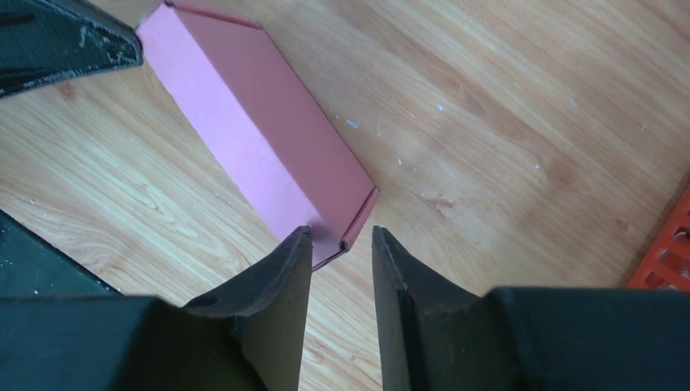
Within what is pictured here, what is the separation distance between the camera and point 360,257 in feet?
0.78

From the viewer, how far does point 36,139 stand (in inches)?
9.79

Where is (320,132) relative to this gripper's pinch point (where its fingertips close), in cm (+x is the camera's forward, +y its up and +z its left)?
(4.8, 5.2, 0.6)

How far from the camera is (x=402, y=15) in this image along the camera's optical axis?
200mm

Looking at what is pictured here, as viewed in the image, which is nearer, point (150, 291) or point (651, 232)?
point (651, 232)

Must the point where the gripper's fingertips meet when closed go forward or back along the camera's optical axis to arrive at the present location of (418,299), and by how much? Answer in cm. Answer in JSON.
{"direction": "back", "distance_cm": 7.7}

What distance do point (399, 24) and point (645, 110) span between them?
0.486 feet

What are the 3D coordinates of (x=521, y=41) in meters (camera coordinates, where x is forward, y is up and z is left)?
(0.196, 0.086, -0.102)

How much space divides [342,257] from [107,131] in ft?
0.61

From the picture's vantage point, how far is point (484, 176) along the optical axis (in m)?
0.22

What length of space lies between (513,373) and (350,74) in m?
0.20

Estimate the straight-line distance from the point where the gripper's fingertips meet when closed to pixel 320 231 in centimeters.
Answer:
0.4

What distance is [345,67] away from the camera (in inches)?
8.31

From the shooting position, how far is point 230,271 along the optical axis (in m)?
0.25

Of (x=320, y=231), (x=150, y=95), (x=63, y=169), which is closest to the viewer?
(x=320, y=231)

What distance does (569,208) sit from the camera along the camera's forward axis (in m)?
0.21

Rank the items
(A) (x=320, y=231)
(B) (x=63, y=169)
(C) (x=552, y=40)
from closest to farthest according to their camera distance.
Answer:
(A) (x=320, y=231) < (C) (x=552, y=40) < (B) (x=63, y=169)

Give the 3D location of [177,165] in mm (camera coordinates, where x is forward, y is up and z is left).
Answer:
(240, 19, 113)

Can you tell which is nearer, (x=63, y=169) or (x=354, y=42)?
(x=354, y=42)

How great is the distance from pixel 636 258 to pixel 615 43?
0.13m

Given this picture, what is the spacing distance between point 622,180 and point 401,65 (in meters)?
0.15

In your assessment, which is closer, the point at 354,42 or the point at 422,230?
the point at 354,42

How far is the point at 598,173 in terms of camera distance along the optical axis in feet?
0.68

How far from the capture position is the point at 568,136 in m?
0.20

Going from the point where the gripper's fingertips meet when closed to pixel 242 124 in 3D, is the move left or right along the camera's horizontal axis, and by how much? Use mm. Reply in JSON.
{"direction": "left", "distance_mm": 35}

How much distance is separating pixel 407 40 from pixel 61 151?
25.1 centimetres

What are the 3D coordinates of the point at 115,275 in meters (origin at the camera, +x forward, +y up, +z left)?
(0.268, -0.064, 0.175)
